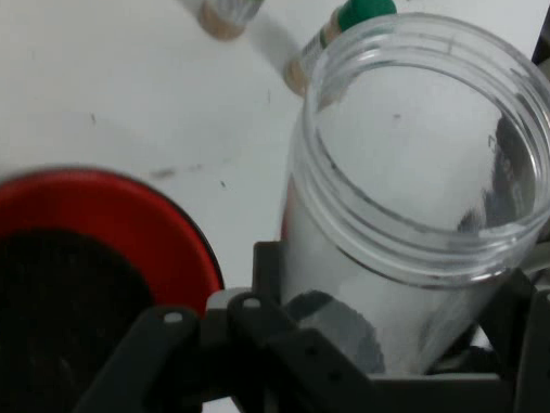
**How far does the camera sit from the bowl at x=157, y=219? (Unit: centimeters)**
Roughly 37.5 cm.

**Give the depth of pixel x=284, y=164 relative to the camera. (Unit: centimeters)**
Roughly 49.3 cm.

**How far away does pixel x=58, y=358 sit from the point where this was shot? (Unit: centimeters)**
Approximately 34.1 cm.

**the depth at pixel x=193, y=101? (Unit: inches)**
I'd estimate 18.7 in.

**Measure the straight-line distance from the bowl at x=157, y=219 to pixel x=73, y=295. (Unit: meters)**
Looks like 0.062 m.

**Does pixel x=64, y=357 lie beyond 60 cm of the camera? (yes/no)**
No

